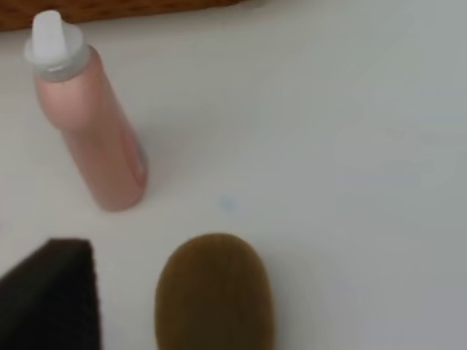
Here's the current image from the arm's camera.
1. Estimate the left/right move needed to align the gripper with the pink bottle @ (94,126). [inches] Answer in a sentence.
Relative to the jaws, the side-to-side position of the pink bottle @ (94,126) is 4.7 inches left.
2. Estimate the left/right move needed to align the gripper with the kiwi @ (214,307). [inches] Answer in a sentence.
Relative to the jaws, the side-to-side position of the kiwi @ (214,307) is 2.3 inches left.
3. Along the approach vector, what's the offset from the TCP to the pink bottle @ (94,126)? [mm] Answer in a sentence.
The remaining forward travel before the fingers are even with the pink bottle @ (94,126) is 252 millimetres.
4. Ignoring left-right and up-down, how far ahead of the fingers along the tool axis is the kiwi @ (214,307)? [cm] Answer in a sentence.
Along the tool axis, the kiwi @ (214,307) sits beyond the tool tip by 19.9 centimetres.
